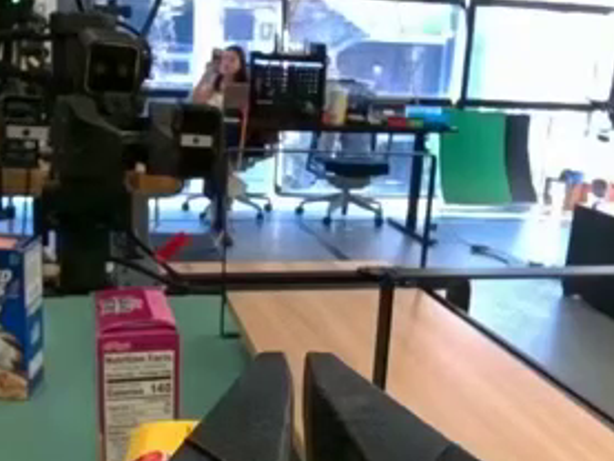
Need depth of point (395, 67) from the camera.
That's 4120mm.

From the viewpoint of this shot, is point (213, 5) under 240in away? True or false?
True.

